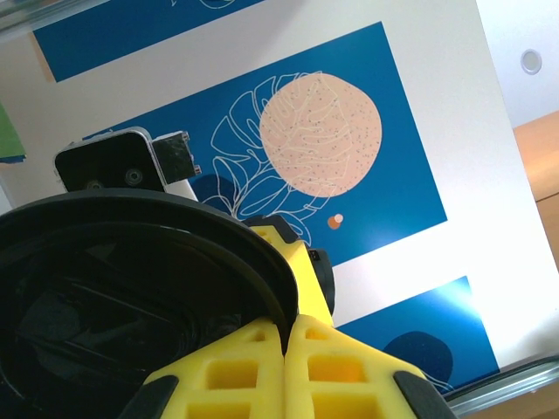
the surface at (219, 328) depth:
0.095 m.
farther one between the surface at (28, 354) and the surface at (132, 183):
The surface at (132, 183).
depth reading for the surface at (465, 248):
0.708 m.
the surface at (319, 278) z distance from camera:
0.259 m.
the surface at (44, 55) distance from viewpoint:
0.631 m.
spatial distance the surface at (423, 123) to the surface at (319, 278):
0.537 m.
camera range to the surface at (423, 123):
0.677 m.
